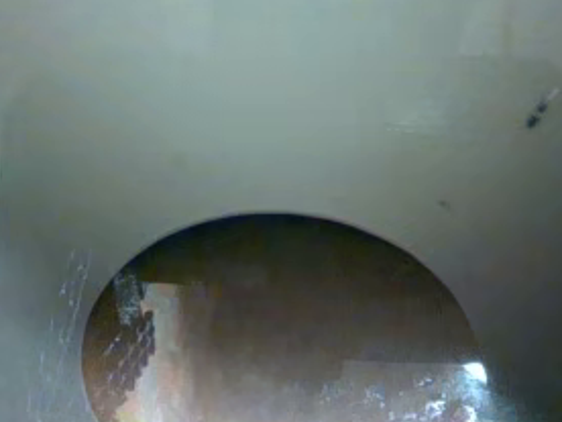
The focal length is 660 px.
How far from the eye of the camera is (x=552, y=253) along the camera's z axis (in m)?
0.07

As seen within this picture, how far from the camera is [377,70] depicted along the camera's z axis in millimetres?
62

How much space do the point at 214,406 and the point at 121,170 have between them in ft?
0.10

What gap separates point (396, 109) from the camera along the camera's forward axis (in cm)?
6.4

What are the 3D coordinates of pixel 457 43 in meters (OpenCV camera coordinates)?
(0.016, -0.015, 0.062)

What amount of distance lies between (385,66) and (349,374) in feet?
0.12

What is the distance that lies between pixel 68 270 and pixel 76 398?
0.02 m

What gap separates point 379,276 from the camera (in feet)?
0.23

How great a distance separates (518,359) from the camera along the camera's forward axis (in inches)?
2.96

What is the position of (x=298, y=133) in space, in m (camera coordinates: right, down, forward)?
(0.002, -0.007, 0.065)

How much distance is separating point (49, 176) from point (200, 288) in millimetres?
19

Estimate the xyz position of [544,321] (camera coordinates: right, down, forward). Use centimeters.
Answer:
(3.0, 1.2, 7.3)

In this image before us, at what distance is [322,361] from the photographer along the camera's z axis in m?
0.07

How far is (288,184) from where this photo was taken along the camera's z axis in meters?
0.07

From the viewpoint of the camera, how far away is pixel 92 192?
0.07 meters

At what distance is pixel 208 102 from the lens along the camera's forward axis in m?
0.06

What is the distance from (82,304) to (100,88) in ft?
0.08
